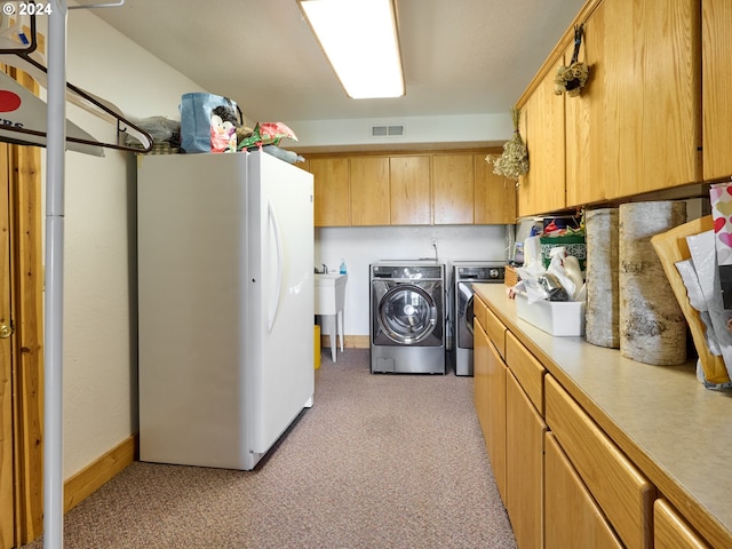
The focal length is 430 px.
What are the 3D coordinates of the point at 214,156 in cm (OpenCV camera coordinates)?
(-78, -61, 223)

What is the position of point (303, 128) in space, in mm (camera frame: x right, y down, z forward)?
(-618, -1446, 4277)

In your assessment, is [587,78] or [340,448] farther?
[340,448]

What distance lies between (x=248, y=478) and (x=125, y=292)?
121 centimetres

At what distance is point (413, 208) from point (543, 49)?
1976 mm

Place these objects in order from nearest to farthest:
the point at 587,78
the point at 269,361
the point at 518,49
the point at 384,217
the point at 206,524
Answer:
the point at 587,78
the point at 206,524
the point at 269,361
the point at 518,49
the point at 384,217

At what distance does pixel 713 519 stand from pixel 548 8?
2.47m

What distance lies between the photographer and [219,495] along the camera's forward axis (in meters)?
2.07

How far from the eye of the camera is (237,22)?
2375 millimetres

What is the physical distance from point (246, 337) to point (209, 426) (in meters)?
0.52

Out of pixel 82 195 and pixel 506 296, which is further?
pixel 506 296

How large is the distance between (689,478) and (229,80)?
346 cm

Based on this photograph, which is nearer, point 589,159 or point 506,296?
point 589,159

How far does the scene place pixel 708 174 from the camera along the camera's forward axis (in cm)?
93

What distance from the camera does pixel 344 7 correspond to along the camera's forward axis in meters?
1.91

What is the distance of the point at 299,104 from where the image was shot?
3.75 m

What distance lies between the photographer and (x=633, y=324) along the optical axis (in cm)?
118

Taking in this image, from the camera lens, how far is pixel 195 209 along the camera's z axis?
2266mm

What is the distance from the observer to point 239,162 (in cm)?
220

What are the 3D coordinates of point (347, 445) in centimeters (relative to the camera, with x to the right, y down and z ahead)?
(-11, 102, 258)

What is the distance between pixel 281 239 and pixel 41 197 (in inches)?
42.9

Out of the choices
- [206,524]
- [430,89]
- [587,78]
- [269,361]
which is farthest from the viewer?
[430,89]

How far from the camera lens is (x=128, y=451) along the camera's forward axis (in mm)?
2375
